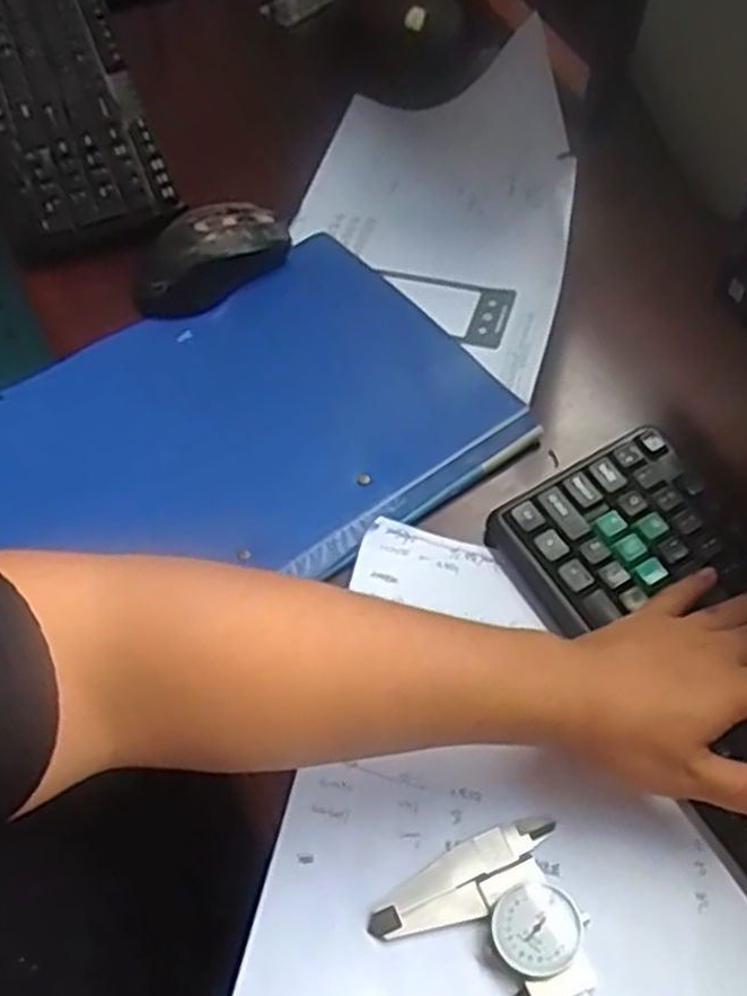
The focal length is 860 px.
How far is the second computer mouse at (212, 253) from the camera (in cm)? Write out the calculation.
Opposite edges: (138, 309), (277, 218)
Actual span ≈ 11.5 cm
Span in pixels = √((277 − 138)² + (309 − 218)²) = 166 px
Distance = focal length × actual span ÷ span in pixels = 860 × 11.5 ÷ 166 = 59.6 cm
